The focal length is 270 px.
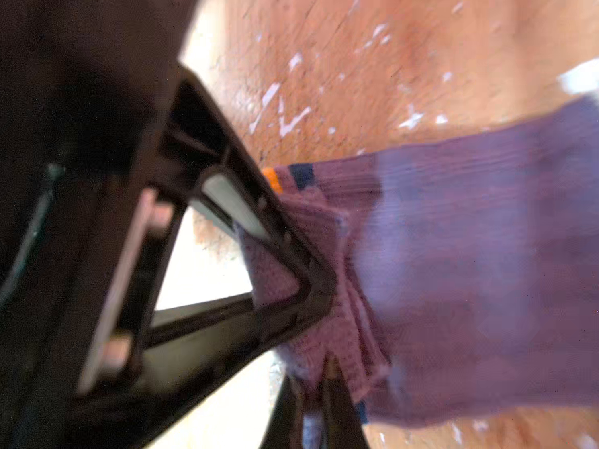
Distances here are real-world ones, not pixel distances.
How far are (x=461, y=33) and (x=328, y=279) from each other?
9.6 centimetres

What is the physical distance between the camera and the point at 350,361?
10.2 cm

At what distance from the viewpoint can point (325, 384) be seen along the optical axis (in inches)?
3.17

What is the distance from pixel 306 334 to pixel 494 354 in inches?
2.80

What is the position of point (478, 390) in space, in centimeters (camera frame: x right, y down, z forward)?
(6.8, 5.9, 10.1)

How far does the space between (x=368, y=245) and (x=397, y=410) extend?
64mm

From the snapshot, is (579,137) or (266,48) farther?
(266,48)

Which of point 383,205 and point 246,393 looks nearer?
point 383,205

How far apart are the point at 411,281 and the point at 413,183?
1.39 inches

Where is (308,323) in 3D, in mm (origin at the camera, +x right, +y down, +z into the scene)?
(3, 29, 88)

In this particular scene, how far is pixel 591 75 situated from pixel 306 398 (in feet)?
0.441

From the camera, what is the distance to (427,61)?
3.84 inches

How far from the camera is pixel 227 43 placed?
12.1 cm

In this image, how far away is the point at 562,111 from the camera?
8.6 cm

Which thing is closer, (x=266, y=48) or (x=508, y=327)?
(x=508, y=327)

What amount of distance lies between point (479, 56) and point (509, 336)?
0.095 meters

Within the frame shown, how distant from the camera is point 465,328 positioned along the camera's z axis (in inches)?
3.92

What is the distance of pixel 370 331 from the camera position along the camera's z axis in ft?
0.355

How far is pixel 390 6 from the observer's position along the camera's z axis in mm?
100

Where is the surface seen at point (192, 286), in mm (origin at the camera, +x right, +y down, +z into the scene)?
(-52, 28, 136)

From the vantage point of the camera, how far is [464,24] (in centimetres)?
9.3
